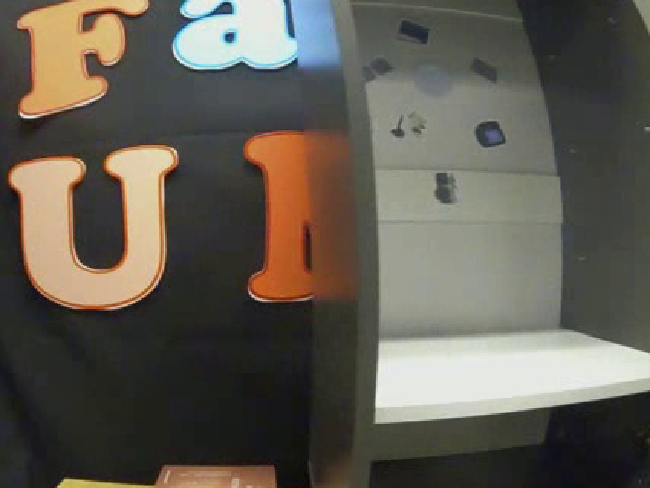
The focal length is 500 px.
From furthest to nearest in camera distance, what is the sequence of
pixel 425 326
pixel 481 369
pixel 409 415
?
pixel 425 326 → pixel 481 369 → pixel 409 415

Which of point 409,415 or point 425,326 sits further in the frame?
point 425,326

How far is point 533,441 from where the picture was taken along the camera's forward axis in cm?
63.0

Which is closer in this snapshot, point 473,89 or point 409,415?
point 409,415

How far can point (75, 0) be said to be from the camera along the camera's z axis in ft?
2.621

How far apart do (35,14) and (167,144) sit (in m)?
0.457

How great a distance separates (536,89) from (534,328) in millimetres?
408

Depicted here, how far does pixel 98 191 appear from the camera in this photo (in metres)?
0.785

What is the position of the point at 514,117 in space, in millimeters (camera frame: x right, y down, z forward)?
(297, -220, 691)

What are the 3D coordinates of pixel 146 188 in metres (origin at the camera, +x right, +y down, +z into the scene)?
(-0.295, -0.110, 0.789)

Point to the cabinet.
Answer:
(338, 195)

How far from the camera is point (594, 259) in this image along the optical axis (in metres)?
0.598

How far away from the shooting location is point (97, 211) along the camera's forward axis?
0.783 metres

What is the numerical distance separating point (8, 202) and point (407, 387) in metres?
0.782

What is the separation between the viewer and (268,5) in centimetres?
86.0

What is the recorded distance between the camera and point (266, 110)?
0.831 metres

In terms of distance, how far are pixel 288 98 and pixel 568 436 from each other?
0.751 metres

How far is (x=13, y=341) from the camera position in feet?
2.494
